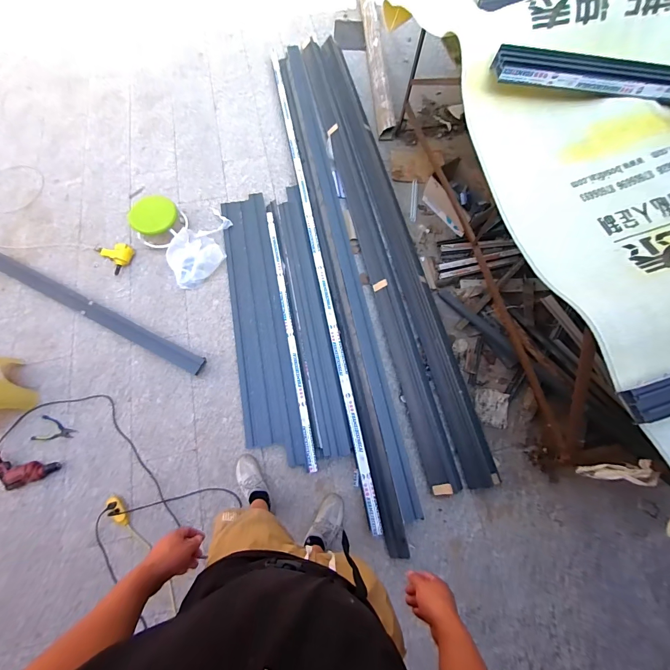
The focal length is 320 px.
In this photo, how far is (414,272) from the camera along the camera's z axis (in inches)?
69.29

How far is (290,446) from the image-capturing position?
1482 mm

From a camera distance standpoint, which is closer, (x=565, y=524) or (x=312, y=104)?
(x=565, y=524)

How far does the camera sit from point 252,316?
65.68 inches

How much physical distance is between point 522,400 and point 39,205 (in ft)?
9.794

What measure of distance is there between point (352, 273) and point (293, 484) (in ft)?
3.609

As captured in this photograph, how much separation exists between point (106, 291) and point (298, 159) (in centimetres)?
138.4

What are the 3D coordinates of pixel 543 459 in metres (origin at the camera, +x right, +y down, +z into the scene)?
(0.988, 0.592, 1.554)

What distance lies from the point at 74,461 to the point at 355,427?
4.338 feet

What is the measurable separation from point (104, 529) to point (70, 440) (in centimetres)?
45.8

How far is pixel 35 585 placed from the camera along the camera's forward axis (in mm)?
1297

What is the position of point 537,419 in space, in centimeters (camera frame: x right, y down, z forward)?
(99.8, 41.5, 162.1)

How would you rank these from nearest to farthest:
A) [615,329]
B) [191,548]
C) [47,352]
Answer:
[191,548]
[615,329]
[47,352]

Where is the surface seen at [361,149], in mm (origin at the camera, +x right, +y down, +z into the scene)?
(168, -1220, 2128)

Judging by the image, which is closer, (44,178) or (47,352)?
(47,352)

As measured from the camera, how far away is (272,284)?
1.729 metres

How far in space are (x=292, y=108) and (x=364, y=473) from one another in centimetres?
237.1

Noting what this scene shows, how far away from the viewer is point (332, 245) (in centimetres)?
182.5

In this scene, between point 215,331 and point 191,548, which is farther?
point 215,331

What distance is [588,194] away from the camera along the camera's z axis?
3.786 ft

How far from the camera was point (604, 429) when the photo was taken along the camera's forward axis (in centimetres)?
143.1

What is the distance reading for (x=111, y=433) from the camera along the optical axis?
149.0cm

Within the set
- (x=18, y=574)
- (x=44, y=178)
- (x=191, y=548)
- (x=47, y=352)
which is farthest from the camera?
(x=44, y=178)
